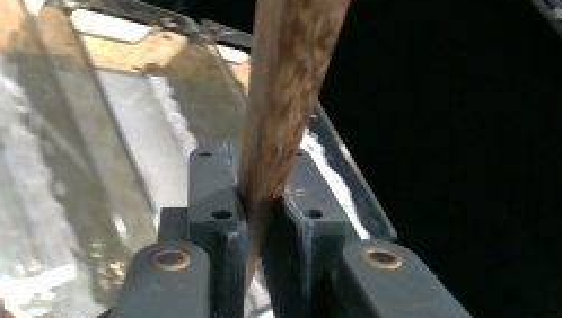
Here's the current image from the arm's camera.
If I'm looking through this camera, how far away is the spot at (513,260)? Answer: 122.1 cm
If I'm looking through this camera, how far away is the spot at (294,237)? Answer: 7.9 cm
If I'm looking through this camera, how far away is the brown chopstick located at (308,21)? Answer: 5.5 cm
